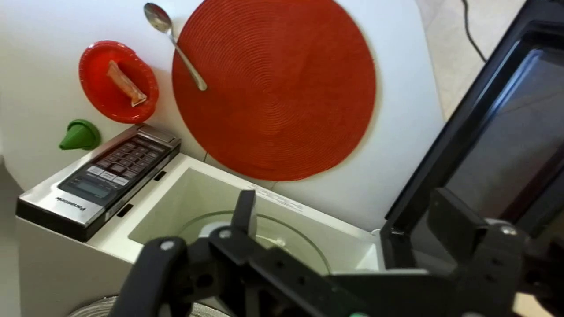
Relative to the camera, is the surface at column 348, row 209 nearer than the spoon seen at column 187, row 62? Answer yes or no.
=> No
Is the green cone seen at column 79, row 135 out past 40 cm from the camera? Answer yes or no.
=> Yes
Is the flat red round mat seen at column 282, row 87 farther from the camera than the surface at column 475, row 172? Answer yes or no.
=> Yes
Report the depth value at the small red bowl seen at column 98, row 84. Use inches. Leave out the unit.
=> 23.9
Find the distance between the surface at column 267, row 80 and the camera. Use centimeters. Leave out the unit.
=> 58.0
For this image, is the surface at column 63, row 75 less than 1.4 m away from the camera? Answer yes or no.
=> Yes
